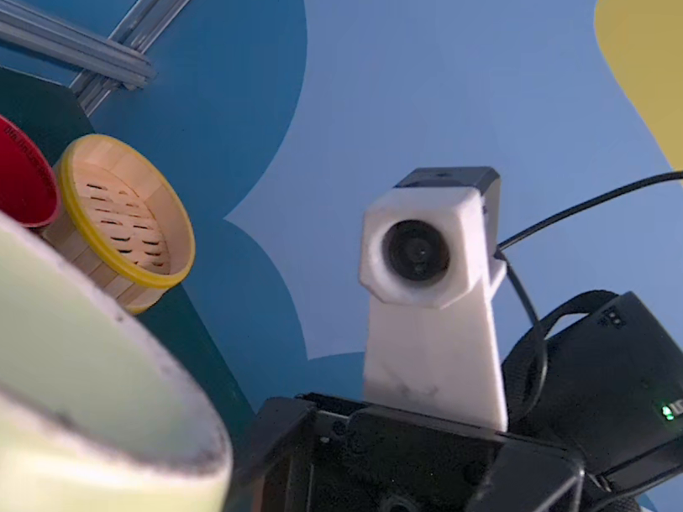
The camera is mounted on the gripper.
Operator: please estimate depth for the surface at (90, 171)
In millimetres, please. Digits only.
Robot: 534
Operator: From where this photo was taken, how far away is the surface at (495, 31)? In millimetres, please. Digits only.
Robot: 658
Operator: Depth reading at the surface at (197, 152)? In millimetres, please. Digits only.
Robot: 723
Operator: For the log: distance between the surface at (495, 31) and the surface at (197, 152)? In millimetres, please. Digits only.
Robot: 354
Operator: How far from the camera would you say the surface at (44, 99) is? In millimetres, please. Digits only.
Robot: 648
